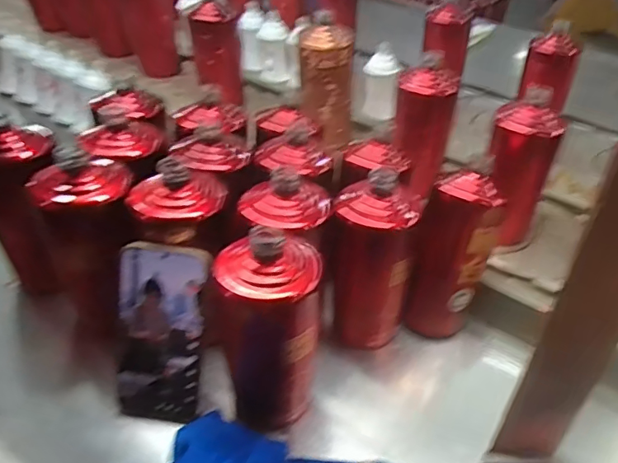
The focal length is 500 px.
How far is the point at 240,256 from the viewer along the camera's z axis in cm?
38.8

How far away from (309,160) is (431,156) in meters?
0.21

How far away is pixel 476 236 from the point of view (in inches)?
18.77

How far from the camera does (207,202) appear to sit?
0.46m

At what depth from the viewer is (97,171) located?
1.510ft

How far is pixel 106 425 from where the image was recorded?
460mm

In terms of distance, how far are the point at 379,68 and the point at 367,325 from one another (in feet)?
1.48

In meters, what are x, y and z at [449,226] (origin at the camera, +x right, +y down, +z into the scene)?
(0.143, -0.006, 0.490)

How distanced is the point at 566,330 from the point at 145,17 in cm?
86.4

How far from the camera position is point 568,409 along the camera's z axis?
28.4 centimetres

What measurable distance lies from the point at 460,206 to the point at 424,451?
23.8cm

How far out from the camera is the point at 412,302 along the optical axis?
53.0cm

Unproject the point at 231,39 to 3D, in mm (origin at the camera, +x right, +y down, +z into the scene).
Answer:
(-115, -295, 801)

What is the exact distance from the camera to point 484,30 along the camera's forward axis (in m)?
1.17

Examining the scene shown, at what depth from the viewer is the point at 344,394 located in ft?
1.59

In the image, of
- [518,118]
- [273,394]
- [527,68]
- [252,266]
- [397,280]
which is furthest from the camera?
[527,68]

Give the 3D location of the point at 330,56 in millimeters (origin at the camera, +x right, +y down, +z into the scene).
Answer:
(33, -243, 702)

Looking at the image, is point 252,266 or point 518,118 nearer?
point 252,266

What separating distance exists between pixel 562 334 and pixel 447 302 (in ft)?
0.85

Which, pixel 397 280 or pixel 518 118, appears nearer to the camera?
pixel 397 280

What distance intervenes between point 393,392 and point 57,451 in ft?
0.99

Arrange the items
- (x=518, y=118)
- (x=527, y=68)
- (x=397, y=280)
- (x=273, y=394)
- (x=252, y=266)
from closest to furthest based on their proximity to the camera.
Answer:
(x=252, y=266)
(x=273, y=394)
(x=397, y=280)
(x=518, y=118)
(x=527, y=68)

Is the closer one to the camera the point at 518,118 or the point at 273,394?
the point at 273,394
